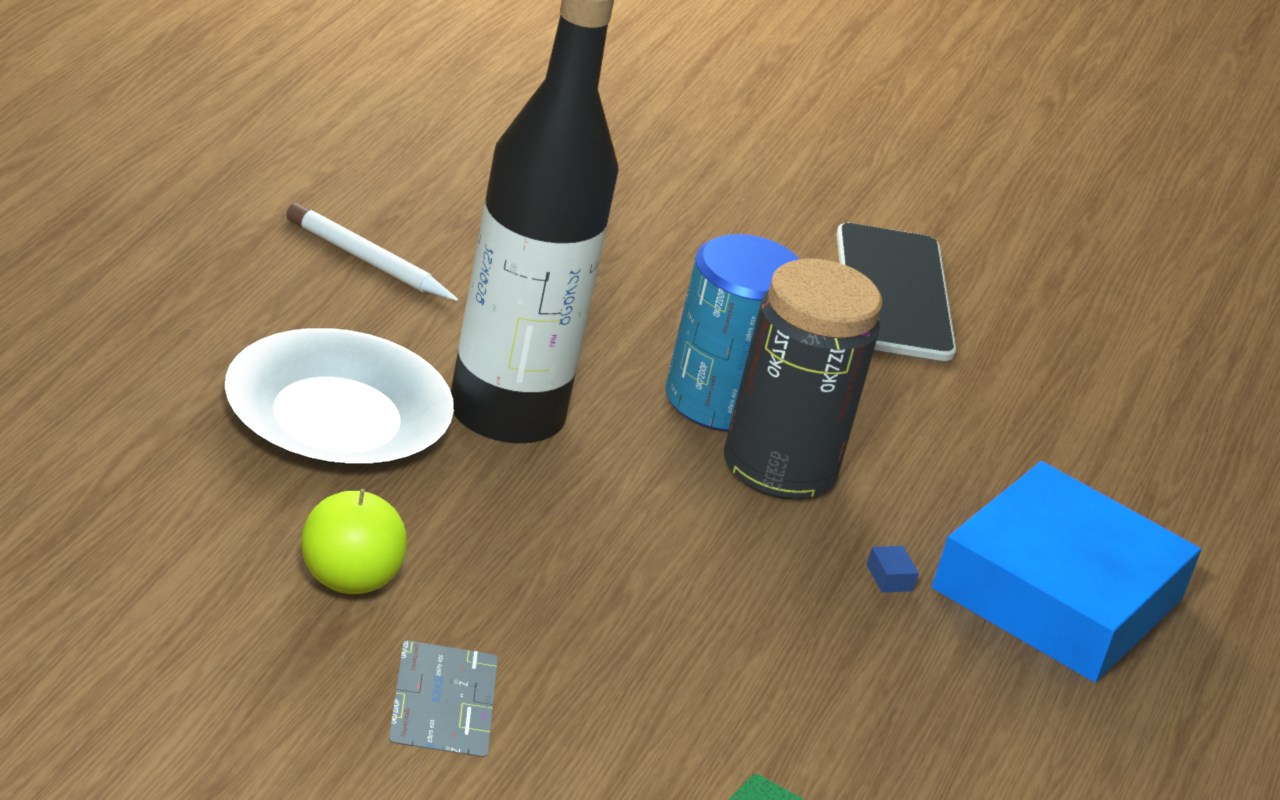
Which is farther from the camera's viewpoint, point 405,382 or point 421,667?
point 405,382

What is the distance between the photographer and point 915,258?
6.604ft

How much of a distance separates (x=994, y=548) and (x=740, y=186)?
48.2cm

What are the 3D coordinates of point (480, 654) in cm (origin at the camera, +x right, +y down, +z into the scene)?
(-9.0, 14.4, 157.4)

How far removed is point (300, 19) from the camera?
2153 mm

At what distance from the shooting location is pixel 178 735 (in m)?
1.475

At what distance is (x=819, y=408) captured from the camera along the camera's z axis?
1707 mm

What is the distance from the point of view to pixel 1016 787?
156.7cm

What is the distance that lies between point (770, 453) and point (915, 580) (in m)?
0.121

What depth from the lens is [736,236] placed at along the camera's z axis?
178.9 cm

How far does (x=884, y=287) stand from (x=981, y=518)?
0.311 m

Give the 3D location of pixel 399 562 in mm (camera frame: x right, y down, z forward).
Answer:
(-137, 93, 1584)

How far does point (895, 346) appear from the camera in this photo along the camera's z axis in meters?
1.913

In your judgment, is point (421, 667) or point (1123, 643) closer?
point (421, 667)

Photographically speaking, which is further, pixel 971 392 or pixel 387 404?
pixel 971 392

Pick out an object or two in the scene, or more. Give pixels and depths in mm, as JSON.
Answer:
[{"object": "card", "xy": [444, 699], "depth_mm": 1537}, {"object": "block", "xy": [892, 569], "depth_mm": 1690}]

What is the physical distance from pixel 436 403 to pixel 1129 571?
440mm

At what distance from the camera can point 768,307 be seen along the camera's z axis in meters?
1.701
